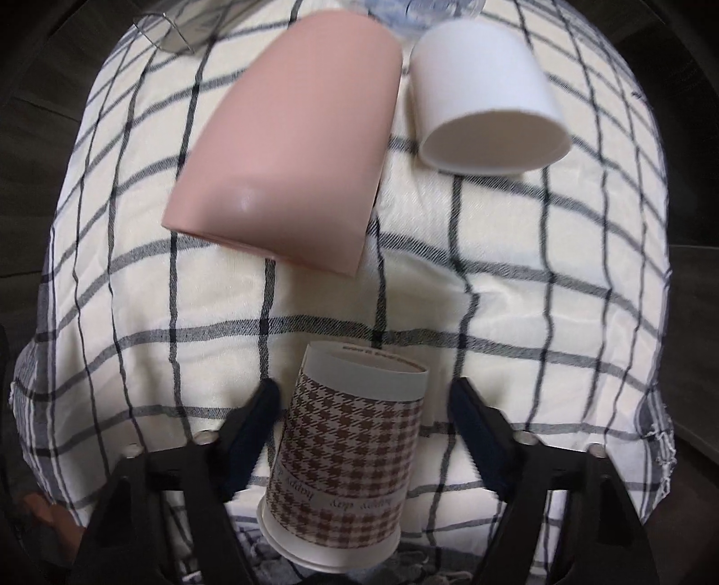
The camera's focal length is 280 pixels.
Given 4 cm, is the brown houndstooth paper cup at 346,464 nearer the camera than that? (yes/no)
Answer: No.
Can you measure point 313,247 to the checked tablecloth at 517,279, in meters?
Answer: 0.118 m.
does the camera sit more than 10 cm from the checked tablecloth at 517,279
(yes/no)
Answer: Yes.
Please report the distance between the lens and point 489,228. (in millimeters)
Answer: 132 mm.
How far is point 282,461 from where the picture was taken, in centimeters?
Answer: 9.5 cm.
